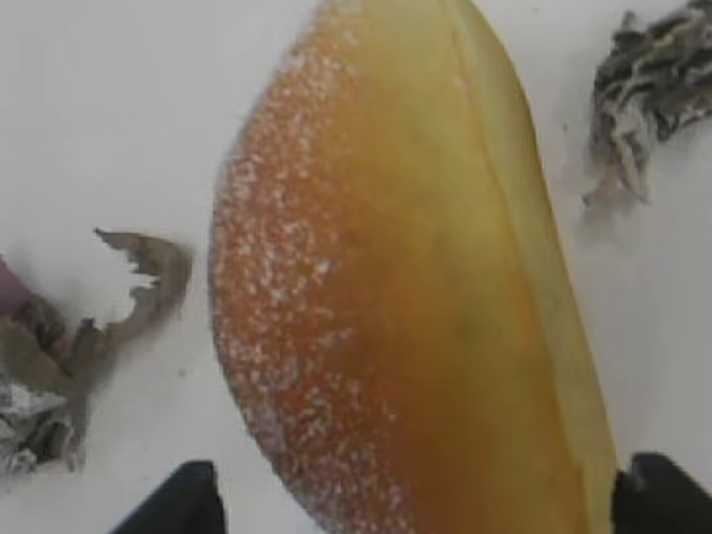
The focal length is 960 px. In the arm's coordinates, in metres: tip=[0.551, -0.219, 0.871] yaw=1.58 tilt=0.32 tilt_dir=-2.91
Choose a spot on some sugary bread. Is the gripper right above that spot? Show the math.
Sugary bread: pixel (401, 284)
Spot straight below the gripper: (424, 431)
Gap right in the picture ≈ -0.004 m
Gap up in the picture ≈ 0.023 m
Picture right, in the arm's axes = (cos(yaw), sin(yaw)) = (cos(1.58), sin(1.58)) = (-0.009, 1.000)
Picture up, in the arm's axes = (-sin(yaw), cos(yaw)) = (-1.000, -0.009)
Move = gap right × picture right + gap up × picture up = -0.004 × (-0.009, 1.000) + 0.023 × (-1.000, -0.009) = (-0.023, -0.004) m
Goal = tip + move = (0.551, -0.219) + (-0.023, -0.004) = (0.528, -0.223) m
Distance to move = √((-0.023)² + (-0.004)²) = 0.023 m
Lined up (within 0.02 m)? 0.023 ≥ 0.02, so no
